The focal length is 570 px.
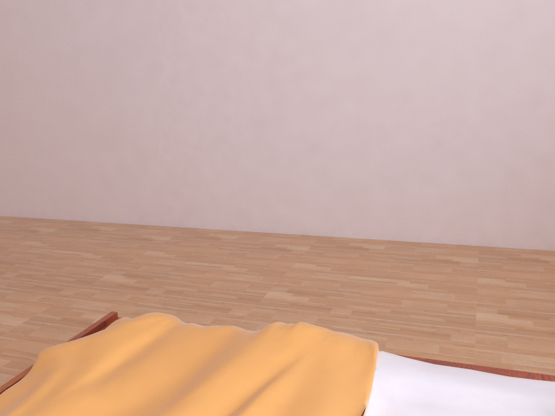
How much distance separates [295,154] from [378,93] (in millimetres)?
539

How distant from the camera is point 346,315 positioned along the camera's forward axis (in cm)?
213

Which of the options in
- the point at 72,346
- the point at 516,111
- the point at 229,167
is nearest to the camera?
the point at 72,346

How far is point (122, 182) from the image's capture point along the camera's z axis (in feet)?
11.4

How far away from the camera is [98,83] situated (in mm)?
3371

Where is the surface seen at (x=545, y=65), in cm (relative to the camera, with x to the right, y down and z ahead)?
(119, -64, 258)

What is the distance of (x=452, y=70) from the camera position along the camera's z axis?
2.71 meters

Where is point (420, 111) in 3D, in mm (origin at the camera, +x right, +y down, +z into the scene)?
(694, -468, 2804)

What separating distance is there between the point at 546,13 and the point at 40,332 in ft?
8.12

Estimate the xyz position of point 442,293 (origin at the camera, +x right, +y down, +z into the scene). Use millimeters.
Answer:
(659, 344, 2290)

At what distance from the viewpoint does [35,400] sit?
1.03 meters

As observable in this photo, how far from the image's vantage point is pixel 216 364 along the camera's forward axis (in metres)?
1.13

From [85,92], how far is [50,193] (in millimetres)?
737

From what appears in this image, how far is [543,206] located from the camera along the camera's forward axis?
2.72m

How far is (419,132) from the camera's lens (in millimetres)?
2828

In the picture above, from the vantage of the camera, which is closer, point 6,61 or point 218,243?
point 218,243

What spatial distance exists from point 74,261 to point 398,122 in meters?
1.78

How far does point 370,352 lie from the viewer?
118 centimetres

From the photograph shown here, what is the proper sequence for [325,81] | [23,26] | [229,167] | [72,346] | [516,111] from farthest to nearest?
[23,26] → [229,167] → [325,81] → [516,111] → [72,346]

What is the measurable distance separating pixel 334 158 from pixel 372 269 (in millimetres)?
690

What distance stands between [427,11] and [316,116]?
0.72 meters

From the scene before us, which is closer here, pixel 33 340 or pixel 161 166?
pixel 33 340
